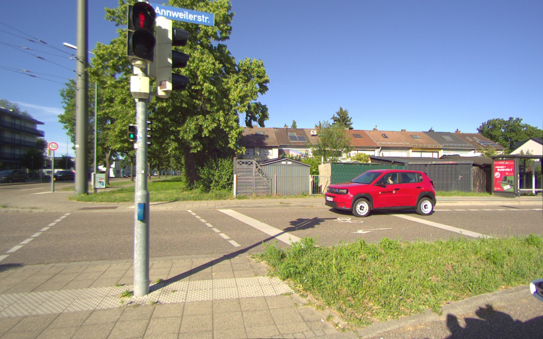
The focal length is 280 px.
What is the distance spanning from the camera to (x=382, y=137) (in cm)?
4205

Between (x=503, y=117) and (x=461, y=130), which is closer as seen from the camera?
(x=461, y=130)

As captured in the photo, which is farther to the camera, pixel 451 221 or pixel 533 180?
pixel 533 180

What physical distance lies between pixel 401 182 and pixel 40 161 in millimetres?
66303

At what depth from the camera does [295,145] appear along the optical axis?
39.4 metres

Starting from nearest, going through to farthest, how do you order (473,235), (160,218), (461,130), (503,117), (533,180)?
1. (473,235)
2. (160,218)
3. (533,180)
4. (461,130)
5. (503,117)

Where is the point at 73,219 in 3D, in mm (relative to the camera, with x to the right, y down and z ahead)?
(-5342, 1241, 7424)

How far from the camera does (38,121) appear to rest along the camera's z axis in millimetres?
66044

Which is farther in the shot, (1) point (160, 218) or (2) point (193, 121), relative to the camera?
(2) point (193, 121)

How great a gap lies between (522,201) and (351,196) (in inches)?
427

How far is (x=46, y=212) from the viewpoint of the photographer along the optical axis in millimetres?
8911

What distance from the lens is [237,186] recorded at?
13.6 m

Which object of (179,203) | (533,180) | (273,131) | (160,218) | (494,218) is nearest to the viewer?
(160,218)

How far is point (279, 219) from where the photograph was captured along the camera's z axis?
798 cm

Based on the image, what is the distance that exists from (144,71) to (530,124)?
327ft

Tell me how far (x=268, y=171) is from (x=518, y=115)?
87752mm

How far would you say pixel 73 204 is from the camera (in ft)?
33.9

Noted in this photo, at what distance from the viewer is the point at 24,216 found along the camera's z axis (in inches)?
316

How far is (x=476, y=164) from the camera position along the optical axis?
1801 centimetres

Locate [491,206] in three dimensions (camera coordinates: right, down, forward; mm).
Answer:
(9153, 1401, 11698)

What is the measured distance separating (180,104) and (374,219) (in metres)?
11.0

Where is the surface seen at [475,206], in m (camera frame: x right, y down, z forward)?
(8.27, 1.39, 11.42)

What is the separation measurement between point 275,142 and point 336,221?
2938 cm
